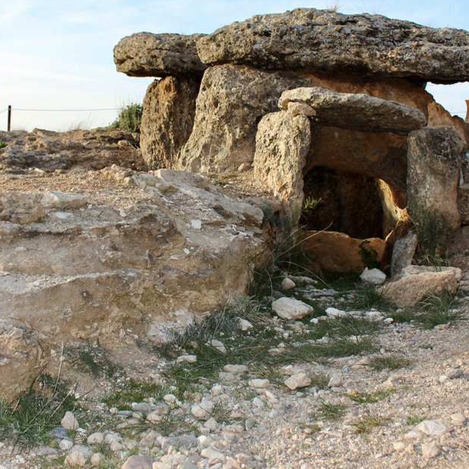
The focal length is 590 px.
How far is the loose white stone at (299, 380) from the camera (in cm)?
365.0
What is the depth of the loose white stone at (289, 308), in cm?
494.1
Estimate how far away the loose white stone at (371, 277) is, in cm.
614.1
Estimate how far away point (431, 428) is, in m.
2.818
